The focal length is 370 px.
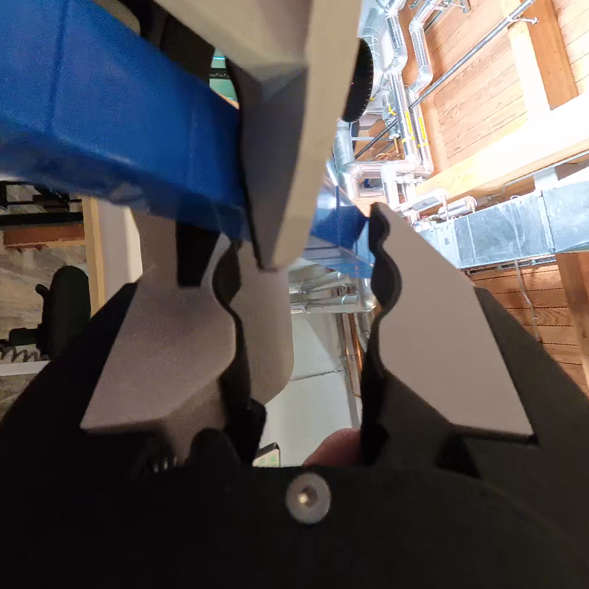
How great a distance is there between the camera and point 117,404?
0.228ft

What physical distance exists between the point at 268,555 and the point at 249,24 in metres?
0.07

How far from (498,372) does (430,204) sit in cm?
259.3

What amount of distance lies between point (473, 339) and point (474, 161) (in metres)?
2.72

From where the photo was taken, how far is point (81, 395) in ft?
0.23

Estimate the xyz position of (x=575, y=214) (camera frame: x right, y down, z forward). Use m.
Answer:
(1.234, -0.359, 1.566)

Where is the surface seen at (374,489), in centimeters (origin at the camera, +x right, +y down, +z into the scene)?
(1.1, 2.6, 5.5)

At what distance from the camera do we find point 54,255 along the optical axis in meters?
3.27

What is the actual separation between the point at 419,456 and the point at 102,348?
6.2cm

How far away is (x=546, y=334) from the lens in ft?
9.07

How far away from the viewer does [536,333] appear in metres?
2.84

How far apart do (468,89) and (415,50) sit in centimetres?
56.7

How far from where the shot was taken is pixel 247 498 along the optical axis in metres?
0.05

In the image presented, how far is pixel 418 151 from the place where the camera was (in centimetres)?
291.5

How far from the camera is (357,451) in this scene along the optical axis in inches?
4.49

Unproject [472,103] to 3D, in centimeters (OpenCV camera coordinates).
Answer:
(152.6, -164.4, 293.6)

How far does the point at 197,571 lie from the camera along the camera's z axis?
0.05m

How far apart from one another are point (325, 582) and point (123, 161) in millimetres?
57
